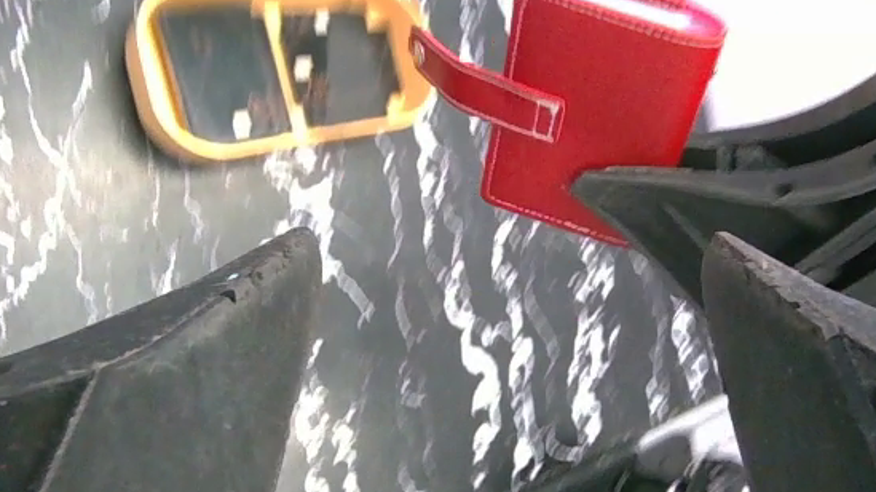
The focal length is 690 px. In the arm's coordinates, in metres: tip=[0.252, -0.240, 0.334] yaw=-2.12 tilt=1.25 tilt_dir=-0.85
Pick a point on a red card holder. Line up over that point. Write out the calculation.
Red card holder: at (591, 103)
Spot straight below the gripper: (131, 303)
Error right in the image ≈ 0.083 m
Error up in the image ≈ 0.066 m
Image right, in the arm's axes = (cos(yaw), sin(yaw)) = (cos(-2.12), sin(-2.12)) = (-0.522, -0.853)
Image up, in the arm's axes = (-sin(yaw), cos(yaw)) = (0.853, -0.522)
Move = error right × image right + error up × image up = 0.083 × (-0.522, -0.853) + 0.066 × (0.853, -0.522) = (0.013, -0.105) m
New position = tip + move = (0.252, -0.240) + (0.013, -0.105) = (0.265, -0.345) m
Length of the move = √(0.013² + (-0.105)²) = 0.106 m
Already lined up (within 0.02 m)? 0.106 ≥ 0.02, so no
